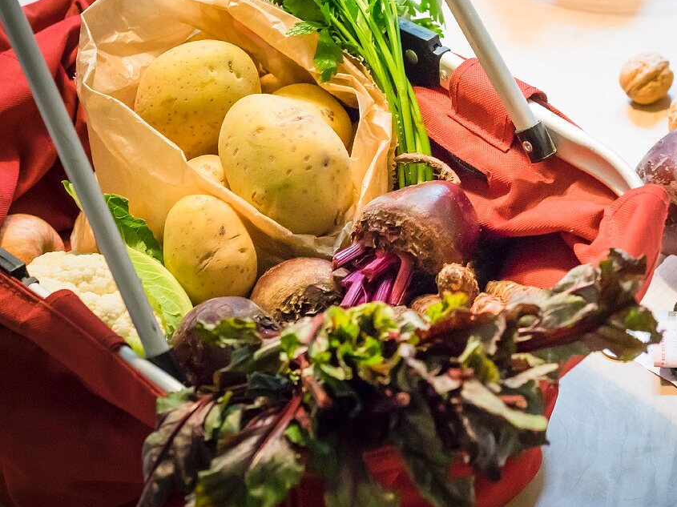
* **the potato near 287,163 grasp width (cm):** 7.0
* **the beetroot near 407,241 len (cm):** 9.1
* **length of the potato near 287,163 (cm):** 9.9
